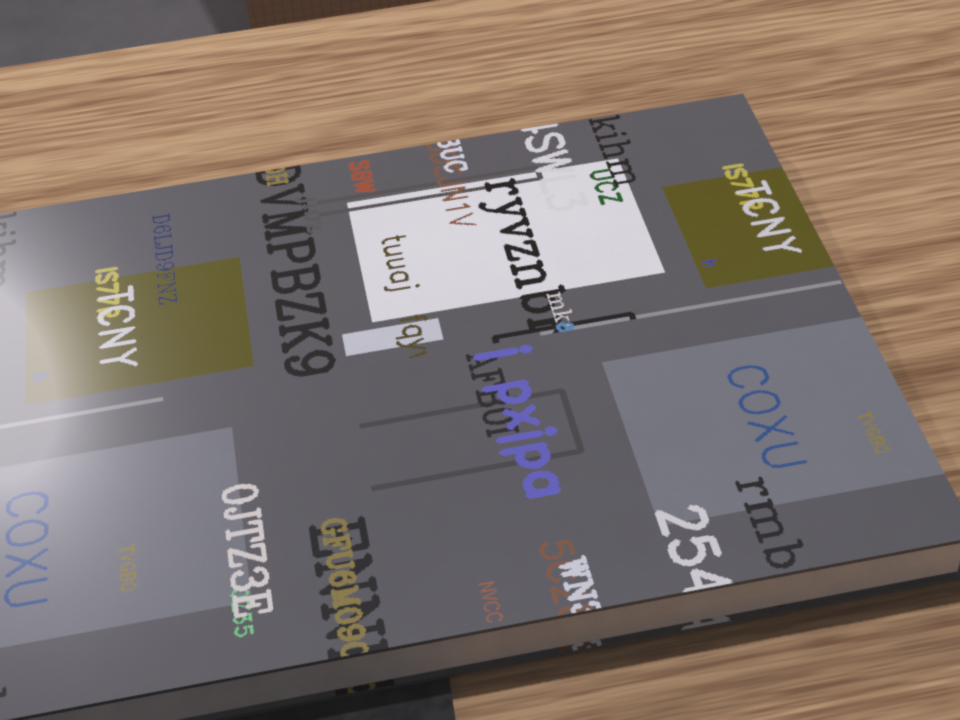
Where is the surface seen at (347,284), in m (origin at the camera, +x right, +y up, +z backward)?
(-0.031, 0.018, -0.402)

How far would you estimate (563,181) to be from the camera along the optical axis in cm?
42.5

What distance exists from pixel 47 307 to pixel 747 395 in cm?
16.5

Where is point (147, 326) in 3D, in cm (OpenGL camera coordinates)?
(-7.7, 0.8, -39.5)

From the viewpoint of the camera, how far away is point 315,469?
0.359 metres

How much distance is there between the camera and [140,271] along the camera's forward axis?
0.410 metres

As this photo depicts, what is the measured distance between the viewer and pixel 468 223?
0.416m

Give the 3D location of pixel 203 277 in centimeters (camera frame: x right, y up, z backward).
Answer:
(-6.6, 2.0, -40.7)

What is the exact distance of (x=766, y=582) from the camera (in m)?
0.335

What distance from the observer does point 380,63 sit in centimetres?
49.5

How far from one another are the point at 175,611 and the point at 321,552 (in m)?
0.031

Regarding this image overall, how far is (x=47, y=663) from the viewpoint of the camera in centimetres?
32.7

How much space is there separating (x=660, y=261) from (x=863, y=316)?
0.050 meters

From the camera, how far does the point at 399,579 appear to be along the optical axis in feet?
1.103

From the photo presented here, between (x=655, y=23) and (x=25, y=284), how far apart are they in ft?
0.663

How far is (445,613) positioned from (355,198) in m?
0.134

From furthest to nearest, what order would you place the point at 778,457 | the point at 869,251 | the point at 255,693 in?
the point at 869,251
the point at 778,457
the point at 255,693

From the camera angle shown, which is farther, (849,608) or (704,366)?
(704,366)

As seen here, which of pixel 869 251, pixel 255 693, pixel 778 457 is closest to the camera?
pixel 255 693

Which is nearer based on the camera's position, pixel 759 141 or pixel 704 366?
pixel 704 366

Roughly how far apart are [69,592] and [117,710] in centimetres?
2.8

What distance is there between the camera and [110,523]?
1.154 ft
